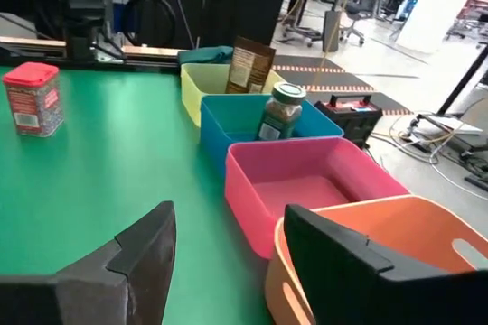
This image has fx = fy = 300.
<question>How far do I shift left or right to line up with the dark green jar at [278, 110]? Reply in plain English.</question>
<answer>With respect to the gripper tips, the lateral displacement of the dark green jar at [278, 110] is 8.7 centimeters right.</answer>
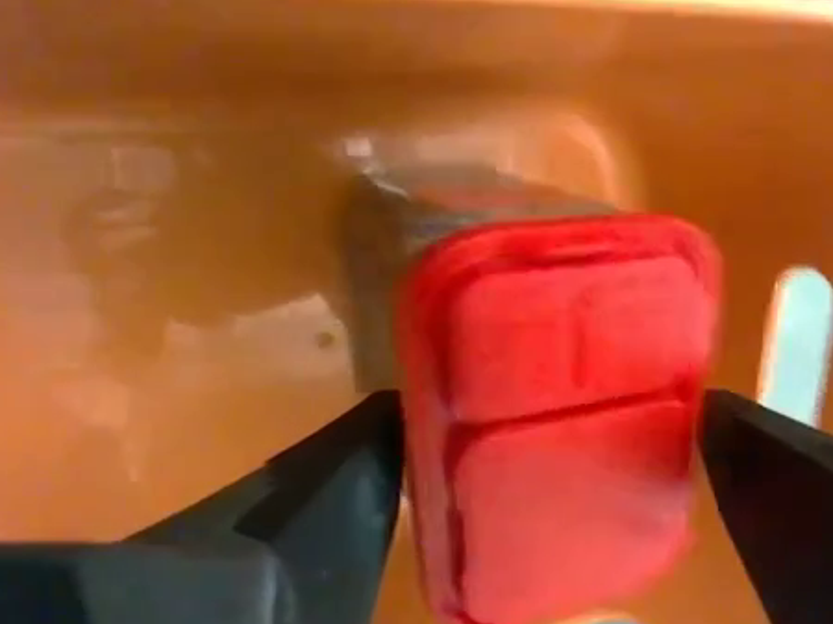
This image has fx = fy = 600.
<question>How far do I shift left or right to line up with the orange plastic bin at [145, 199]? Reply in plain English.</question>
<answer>With respect to the gripper tips, the lateral displacement of the orange plastic bin at [145, 199] is 9.1 centimeters left.</answer>
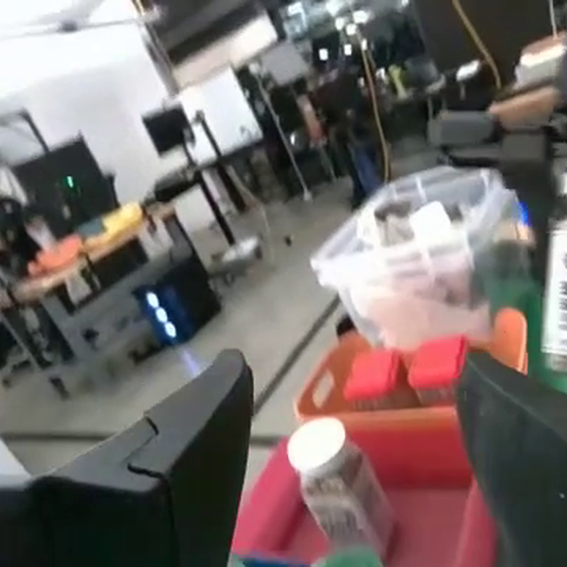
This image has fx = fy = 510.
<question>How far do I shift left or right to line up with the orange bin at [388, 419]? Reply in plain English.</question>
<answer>With respect to the gripper tips, the lateral displacement of the orange bin at [388, 419] is 5.5 centimeters right.</answer>
